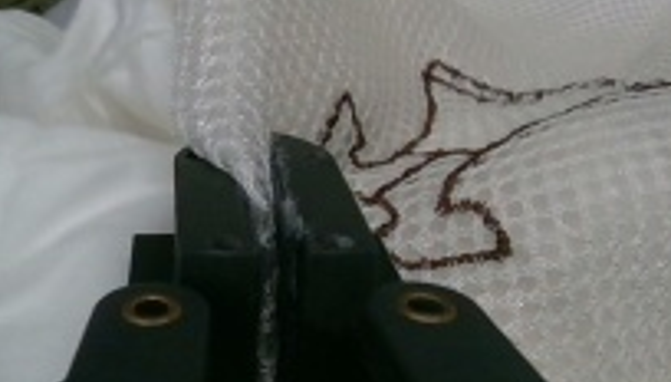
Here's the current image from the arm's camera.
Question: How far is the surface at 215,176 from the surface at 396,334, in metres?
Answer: ~0.036 metres

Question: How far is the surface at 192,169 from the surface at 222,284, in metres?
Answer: ~0.023 metres

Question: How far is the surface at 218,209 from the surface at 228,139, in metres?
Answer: ~0.015 metres

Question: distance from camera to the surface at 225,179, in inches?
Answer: 3.8 inches or so.

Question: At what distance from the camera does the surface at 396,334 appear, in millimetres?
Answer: Depth: 73 millimetres.

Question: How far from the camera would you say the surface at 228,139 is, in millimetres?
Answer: The depth is 99 millimetres.

